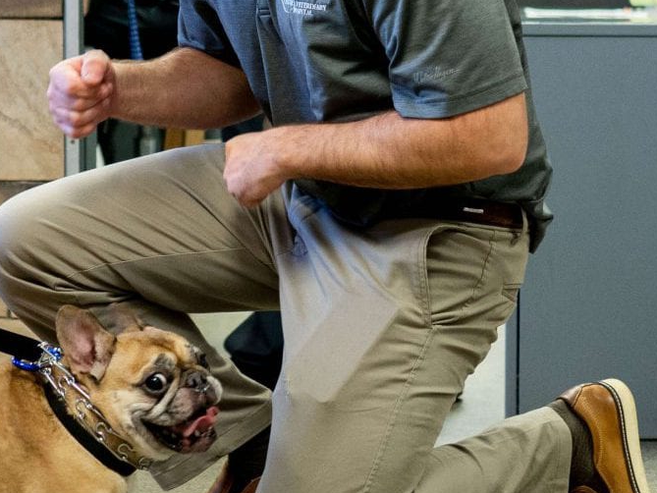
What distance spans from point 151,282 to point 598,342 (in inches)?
34.9

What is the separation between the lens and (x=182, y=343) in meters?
1.99

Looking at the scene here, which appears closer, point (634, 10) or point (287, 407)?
point (287, 407)

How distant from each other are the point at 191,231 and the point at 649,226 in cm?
90

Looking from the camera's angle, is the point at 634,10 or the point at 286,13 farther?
the point at 634,10

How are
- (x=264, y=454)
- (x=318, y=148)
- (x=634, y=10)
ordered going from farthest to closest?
(x=634, y=10)
(x=264, y=454)
(x=318, y=148)

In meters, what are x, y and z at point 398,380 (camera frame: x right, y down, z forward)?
(0.07, 0.14, 2.01)

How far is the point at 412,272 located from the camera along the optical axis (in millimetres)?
2033

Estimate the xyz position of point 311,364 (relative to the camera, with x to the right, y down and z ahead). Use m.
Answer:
(-0.02, 0.13, 2.02)

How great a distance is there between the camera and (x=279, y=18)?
2034mm

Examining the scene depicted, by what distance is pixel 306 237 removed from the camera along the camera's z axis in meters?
2.11

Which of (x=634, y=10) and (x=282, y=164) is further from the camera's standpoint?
(x=634, y=10)

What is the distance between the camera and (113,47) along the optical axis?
135 inches

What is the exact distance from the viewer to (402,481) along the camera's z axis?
2.02 m

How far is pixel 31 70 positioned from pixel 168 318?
2.21 feet

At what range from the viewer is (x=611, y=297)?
2836 millimetres

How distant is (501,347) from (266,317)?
878 millimetres

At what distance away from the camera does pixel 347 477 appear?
1.97 metres

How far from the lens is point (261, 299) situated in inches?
88.9

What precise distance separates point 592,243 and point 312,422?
952 millimetres

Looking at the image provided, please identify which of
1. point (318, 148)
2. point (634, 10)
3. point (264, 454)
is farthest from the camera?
point (634, 10)

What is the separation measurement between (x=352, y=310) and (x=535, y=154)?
0.95ft

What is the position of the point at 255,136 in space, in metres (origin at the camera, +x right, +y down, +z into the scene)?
(-0.08, -0.12, 2.03)
